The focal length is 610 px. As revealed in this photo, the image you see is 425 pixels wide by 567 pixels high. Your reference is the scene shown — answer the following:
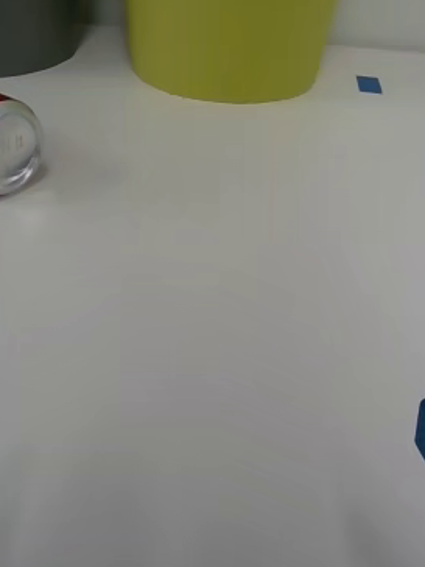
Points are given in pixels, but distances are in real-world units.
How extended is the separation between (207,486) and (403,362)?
0.331 feet

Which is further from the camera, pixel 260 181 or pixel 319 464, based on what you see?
pixel 260 181

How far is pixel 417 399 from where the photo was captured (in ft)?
0.783

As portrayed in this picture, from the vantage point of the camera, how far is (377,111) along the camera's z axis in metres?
0.460

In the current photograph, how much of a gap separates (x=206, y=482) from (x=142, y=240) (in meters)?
0.137

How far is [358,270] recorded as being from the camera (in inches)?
11.83

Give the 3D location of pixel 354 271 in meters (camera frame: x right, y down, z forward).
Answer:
(0.069, -0.006, 0.299)

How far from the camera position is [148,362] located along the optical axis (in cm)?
24.2

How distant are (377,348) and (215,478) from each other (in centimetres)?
9.5

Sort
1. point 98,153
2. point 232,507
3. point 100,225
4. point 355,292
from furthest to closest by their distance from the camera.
1. point 98,153
2. point 100,225
3. point 355,292
4. point 232,507

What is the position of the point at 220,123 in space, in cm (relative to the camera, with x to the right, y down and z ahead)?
(0.5, -11.2, 42.1)

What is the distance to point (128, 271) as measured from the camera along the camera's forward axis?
28.5 cm

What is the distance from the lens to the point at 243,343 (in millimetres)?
254

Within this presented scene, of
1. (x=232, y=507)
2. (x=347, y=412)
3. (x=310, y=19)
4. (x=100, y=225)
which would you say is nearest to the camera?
(x=232, y=507)

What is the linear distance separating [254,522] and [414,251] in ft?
0.582

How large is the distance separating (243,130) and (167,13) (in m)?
0.099

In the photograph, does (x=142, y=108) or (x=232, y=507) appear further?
(x=142, y=108)

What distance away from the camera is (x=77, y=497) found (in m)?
0.195

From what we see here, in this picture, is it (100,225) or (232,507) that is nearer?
(232,507)

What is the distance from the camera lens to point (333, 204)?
0.347 meters

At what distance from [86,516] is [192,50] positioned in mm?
336

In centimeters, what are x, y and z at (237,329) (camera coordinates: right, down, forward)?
(1.0, 1.9, 26.1)

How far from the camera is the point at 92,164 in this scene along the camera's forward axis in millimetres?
363
